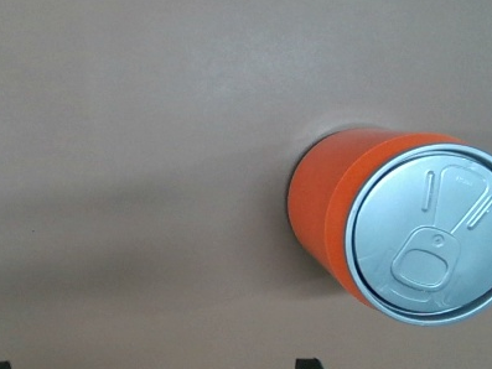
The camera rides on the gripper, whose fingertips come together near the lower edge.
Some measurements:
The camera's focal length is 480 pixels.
teleop check: sideways distance from claw to the orange can at column 405, row 227 in inches? Taken left-right from the claw, the orange can at column 405, row 227 is located 8.1 inches to the right.
How much farther forward along the gripper's pointing direction is the orange can at column 405, row 227 than the fingertips in inches? The remaining forward travel before the fingers are even with the orange can at column 405, row 227 is 10.0 inches.
